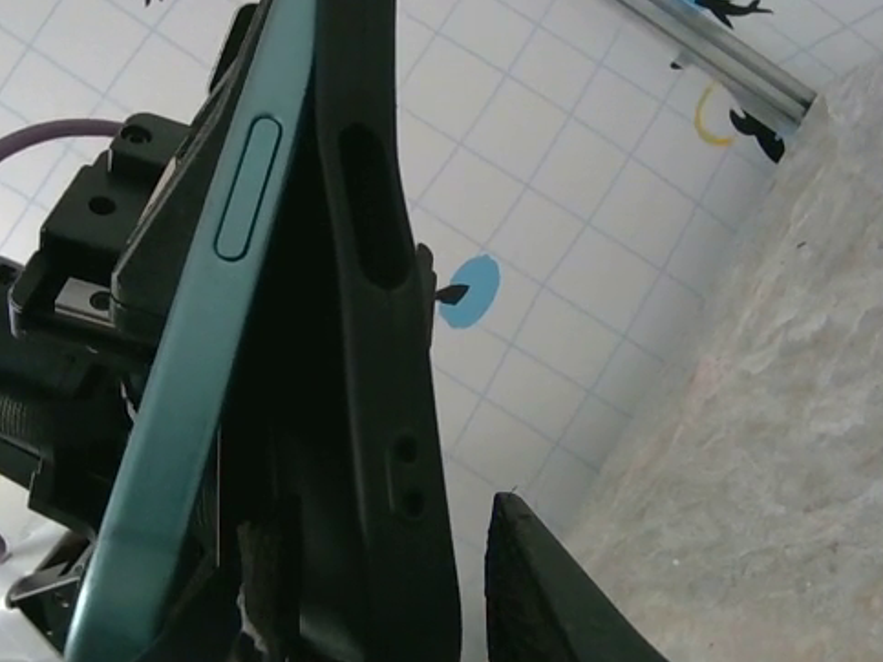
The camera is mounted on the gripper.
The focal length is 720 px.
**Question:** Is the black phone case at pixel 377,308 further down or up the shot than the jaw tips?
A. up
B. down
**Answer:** A

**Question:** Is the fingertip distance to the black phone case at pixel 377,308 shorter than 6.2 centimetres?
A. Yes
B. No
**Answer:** A

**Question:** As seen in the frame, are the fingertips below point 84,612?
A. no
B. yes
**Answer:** A

